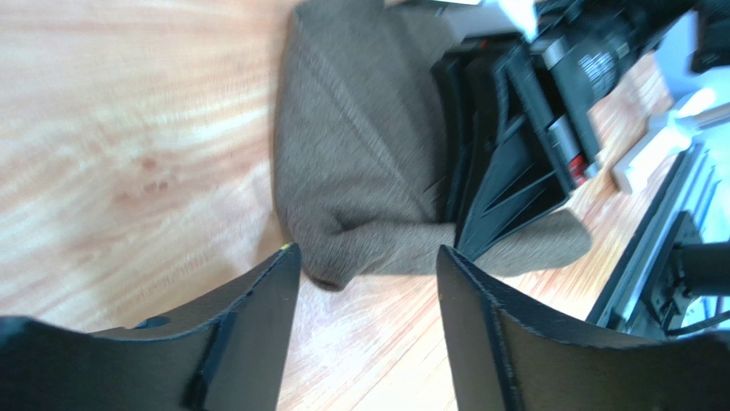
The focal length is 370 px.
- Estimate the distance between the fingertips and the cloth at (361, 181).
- 9cm
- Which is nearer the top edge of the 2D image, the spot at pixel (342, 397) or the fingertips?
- the fingertips
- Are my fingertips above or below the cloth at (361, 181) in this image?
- below
